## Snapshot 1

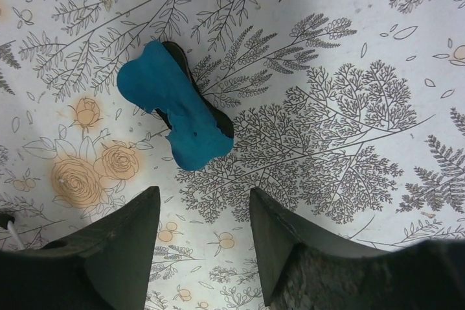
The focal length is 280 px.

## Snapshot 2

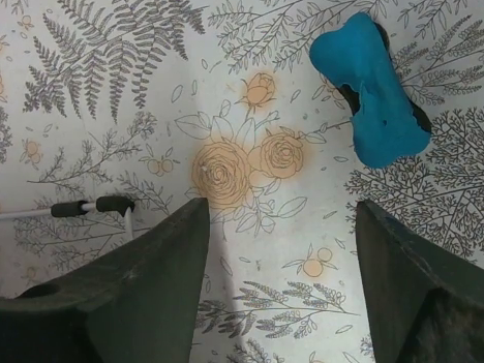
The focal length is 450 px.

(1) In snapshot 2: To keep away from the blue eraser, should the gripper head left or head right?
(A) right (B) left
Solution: B
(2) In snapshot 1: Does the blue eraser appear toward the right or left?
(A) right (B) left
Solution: B
